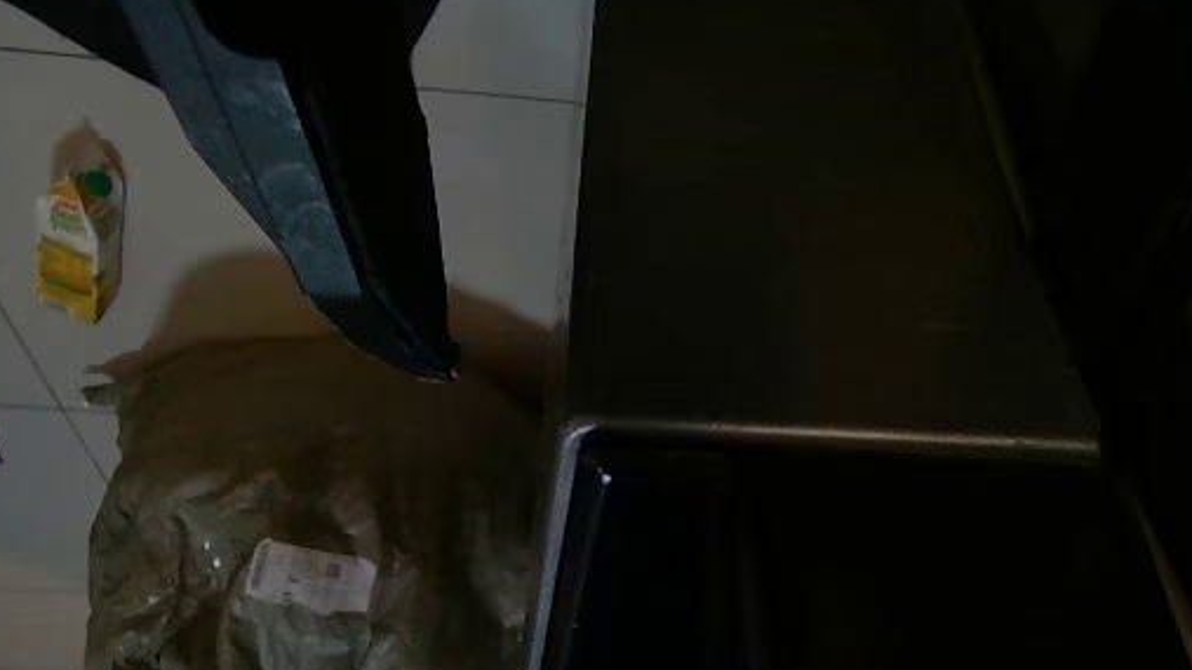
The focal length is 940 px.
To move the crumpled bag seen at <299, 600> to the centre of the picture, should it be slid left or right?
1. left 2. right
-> 2
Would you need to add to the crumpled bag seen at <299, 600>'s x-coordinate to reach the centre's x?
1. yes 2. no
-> 1
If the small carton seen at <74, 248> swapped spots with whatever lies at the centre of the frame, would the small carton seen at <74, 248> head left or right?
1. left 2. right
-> 2
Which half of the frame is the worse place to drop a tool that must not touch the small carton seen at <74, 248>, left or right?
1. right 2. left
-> 2
